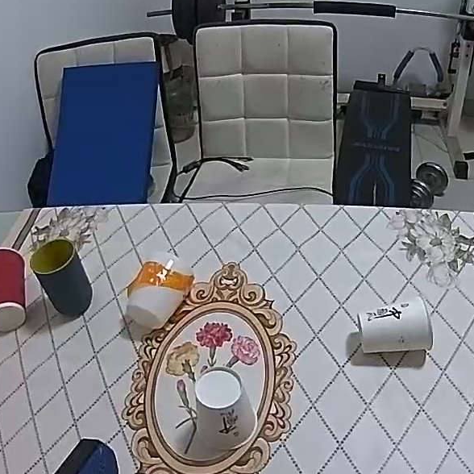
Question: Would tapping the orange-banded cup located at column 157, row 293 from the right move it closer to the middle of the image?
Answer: no

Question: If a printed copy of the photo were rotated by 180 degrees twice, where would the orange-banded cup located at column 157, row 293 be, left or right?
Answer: left

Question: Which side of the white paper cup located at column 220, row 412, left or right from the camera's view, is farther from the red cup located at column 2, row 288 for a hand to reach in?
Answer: right

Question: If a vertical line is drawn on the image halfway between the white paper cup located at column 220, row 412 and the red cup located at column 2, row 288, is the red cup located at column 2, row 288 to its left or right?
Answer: left

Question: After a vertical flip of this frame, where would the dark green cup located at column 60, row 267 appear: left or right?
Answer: left

